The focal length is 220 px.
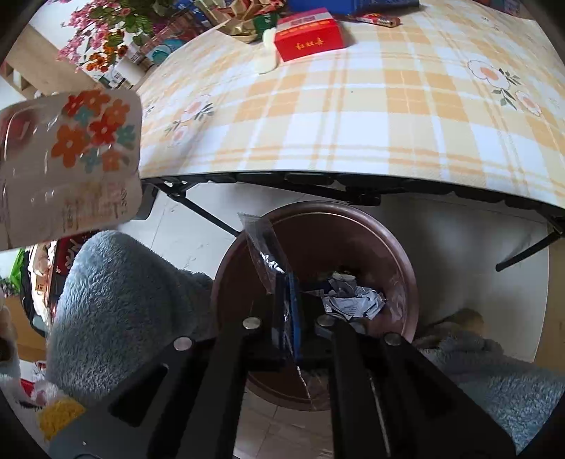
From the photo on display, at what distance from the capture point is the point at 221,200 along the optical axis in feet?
2.694

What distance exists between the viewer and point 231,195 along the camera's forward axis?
0.807 meters

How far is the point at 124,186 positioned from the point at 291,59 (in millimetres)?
171

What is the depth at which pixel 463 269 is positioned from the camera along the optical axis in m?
0.422

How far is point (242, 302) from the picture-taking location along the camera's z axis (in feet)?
1.063

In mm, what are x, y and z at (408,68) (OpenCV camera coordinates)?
(86, -108, 100)

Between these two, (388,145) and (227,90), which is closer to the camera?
(388,145)

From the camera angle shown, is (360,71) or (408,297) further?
(408,297)

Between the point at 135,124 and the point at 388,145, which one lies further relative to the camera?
the point at 135,124

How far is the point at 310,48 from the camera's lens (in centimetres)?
13.7

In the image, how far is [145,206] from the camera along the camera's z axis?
3.245 feet

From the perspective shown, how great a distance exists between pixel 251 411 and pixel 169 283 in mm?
538

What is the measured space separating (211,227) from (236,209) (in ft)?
0.396

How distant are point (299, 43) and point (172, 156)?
146mm

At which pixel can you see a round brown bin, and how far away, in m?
[398, 268], 0.211 m

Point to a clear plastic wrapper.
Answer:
[263,252]

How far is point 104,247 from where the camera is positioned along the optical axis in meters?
0.231

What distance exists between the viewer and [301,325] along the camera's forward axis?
8.0 cm

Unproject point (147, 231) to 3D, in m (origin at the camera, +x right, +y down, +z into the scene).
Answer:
(-0.713, 0.025, 0.985)
